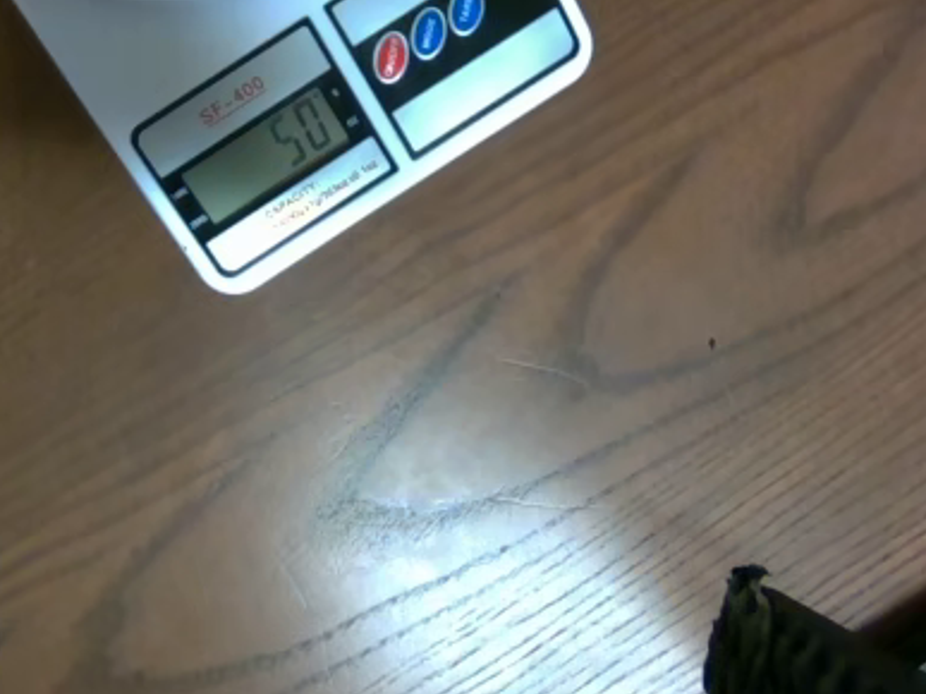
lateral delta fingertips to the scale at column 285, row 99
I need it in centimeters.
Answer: left by 2.1 cm
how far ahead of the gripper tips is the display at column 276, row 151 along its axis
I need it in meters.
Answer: 0.180 m
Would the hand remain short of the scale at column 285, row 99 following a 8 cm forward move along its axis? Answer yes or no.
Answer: yes
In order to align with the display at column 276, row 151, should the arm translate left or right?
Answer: left
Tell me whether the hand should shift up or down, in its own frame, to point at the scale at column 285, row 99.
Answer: up
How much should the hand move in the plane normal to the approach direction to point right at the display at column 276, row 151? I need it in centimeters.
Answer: left by 2.4 cm / up by 2.1 cm
